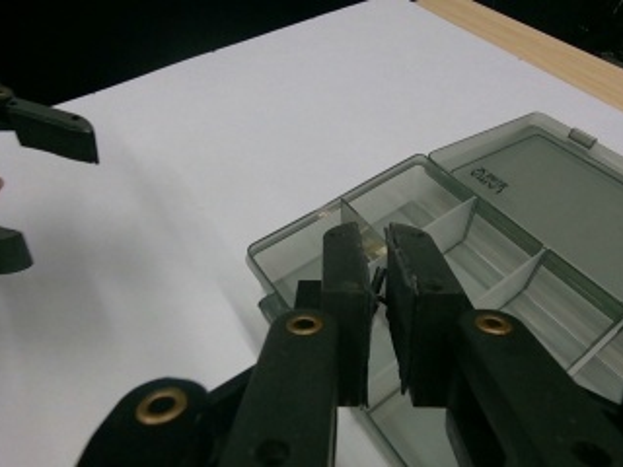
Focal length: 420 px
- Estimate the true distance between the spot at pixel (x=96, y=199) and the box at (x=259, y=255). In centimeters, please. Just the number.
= 17
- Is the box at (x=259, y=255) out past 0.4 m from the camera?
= No.
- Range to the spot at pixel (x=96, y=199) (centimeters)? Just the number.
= 33
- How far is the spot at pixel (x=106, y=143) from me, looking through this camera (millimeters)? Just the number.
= 370
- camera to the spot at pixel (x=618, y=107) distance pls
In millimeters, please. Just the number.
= 361
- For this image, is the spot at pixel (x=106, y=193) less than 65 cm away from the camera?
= Yes.
